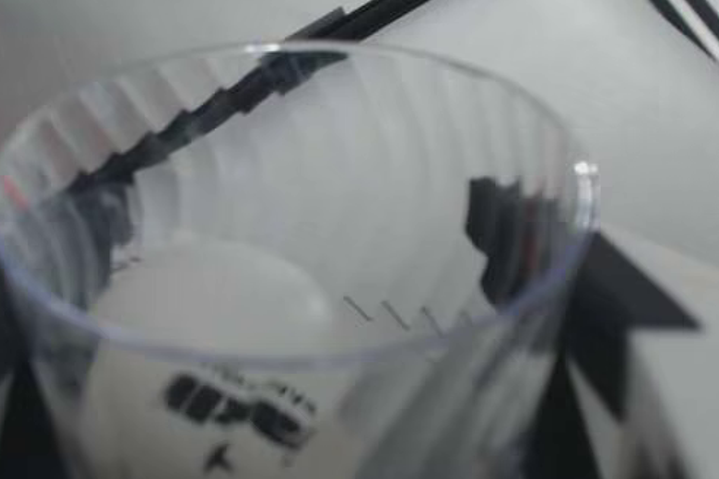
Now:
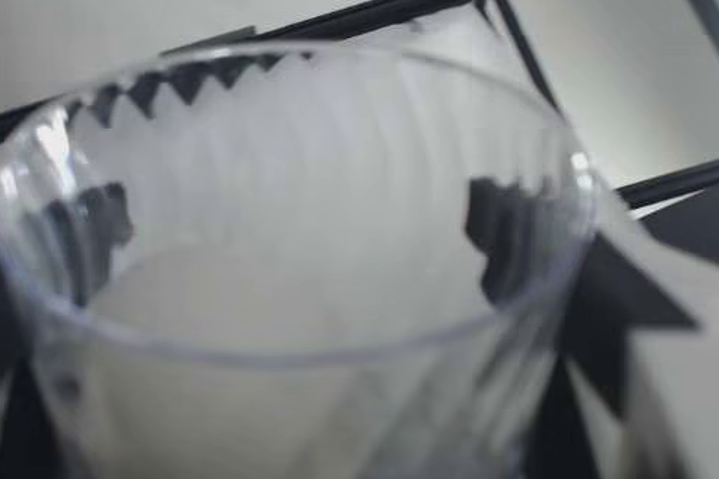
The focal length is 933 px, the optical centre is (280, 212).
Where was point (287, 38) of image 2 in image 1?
[375, 11]
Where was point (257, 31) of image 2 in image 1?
[345, 11]
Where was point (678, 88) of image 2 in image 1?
out of view
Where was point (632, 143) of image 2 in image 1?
out of view
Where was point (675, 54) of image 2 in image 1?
out of view
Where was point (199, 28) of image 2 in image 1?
[288, 22]
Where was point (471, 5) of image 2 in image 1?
out of view
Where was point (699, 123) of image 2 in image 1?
out of view
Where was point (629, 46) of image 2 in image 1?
out of view
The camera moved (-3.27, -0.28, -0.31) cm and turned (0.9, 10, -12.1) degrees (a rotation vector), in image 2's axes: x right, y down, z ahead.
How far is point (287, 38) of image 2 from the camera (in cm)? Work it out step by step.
Match in image 1: (375, 11)
Lens distortion: small
Without the rotation = (375, 11) rotated by (-0.9, -10, 12.1) degrees = (251, 34)
Shift in x = 251 − 287 = -36 px
Pixels from centre = 251 − 280 = -29 px
Depth = (focal length × move right − pixels from centre × move ahead) / shift = (933 × (-3.27) − (-29) × (-0.31)) / (-36) = (-3050.91 − 8.99) / (-36) = -3059.9 / (-36) = 85.0 cm
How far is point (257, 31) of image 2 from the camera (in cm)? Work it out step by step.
Match in image 1: (345, 11)
Lens distortion: small
Without the rotation = (345, 11) rotated by (-0.9, -10, 12.1) degrees = (222, 27)
Shift in x = 222 − 257 = -35 px
Pixels from centre = 222 − 280 = -58 px
Depth = (focal length × move right − pixels from centre × move ahead) / shift = (933 × (-3.27) − (-58) × (-0.31)) / (-35) = (-3050.91 − 17.98) / (-35) = -3068.89 / (-35) = 87.7 cm
